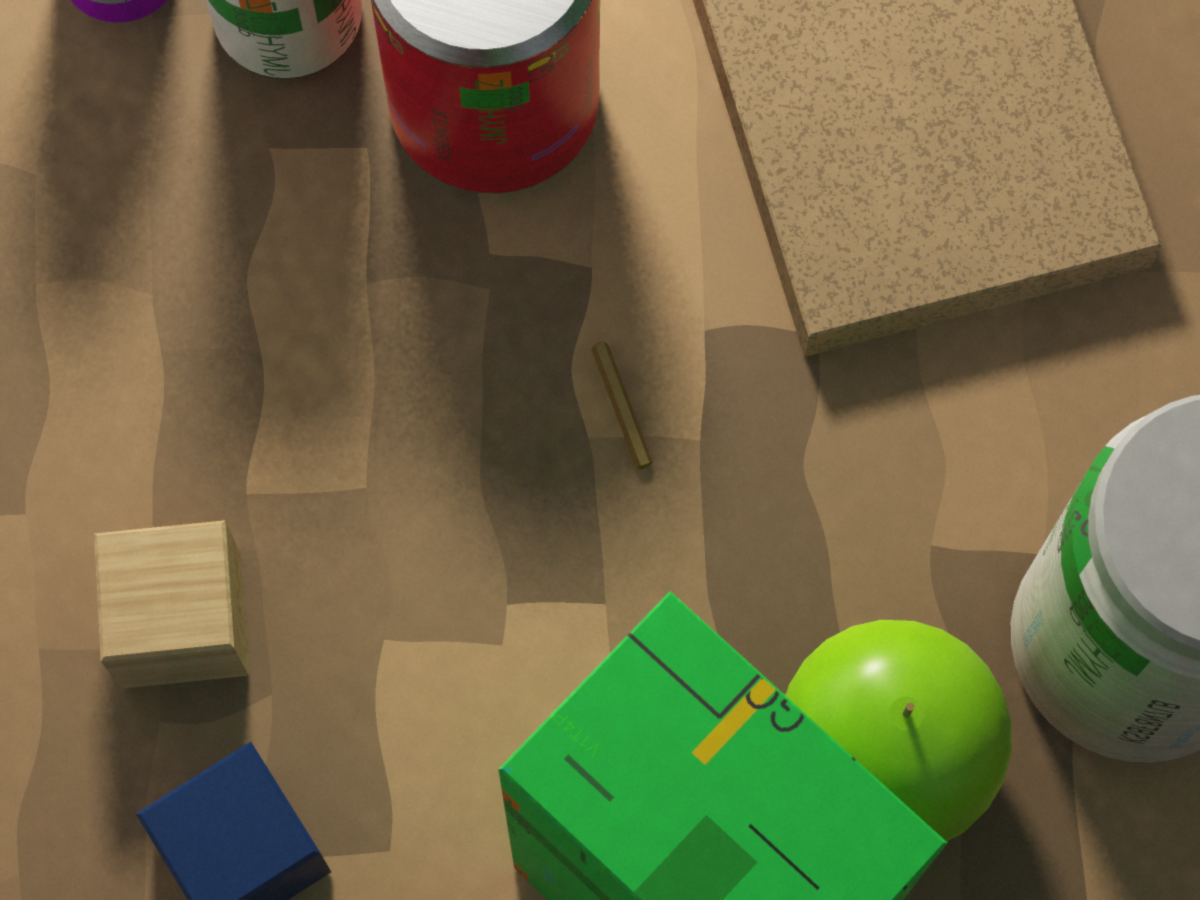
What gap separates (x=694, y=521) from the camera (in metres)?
0.919

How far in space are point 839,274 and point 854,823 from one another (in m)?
0.260

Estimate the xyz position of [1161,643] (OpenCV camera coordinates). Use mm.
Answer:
(158, 54, 770)

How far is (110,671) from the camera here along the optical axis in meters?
0.876

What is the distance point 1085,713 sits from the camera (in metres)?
0.857

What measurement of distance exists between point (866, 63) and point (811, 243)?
0.229 feet

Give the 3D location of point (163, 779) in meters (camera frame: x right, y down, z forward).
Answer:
(-0.142, 0.107, 0.892)

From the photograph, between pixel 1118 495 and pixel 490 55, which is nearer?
pixel 1118 495

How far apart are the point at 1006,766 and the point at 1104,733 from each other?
36 mm

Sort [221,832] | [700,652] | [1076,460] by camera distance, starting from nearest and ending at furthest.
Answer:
[700,652] < [221,832] < [1076,460]

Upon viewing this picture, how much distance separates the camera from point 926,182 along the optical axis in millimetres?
933

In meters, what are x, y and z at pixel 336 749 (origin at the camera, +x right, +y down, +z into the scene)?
(-0.086, 0.098, 0.895)

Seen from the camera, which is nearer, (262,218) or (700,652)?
(700,652)

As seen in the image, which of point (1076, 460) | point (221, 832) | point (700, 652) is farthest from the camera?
point (1076, 460)

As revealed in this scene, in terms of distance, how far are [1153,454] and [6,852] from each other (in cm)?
38.7

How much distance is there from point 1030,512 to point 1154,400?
59 mm

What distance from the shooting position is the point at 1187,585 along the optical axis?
763 millimetres

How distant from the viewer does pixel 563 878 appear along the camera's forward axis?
80.0 cm

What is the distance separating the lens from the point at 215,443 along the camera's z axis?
927mm

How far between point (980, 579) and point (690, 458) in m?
0.105

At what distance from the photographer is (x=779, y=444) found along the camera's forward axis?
0.928 m

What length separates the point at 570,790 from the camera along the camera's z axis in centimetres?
71.9
